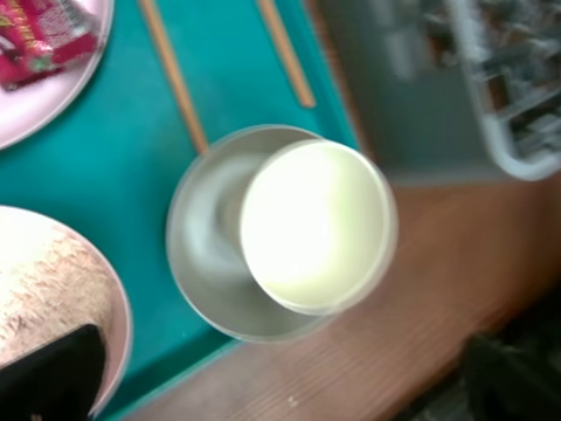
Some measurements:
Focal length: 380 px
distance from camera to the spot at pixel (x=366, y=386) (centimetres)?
30.0 centimetres
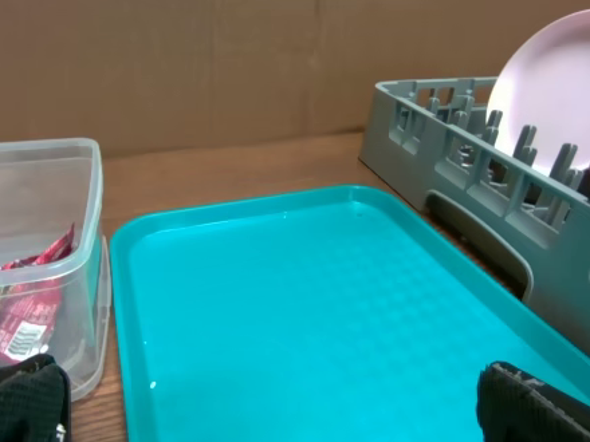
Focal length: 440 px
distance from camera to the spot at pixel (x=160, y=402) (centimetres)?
27.2 centimetres
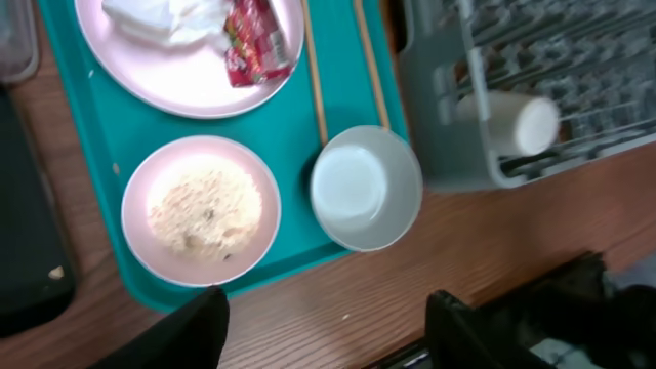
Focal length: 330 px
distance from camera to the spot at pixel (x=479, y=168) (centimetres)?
32.7 centimetres
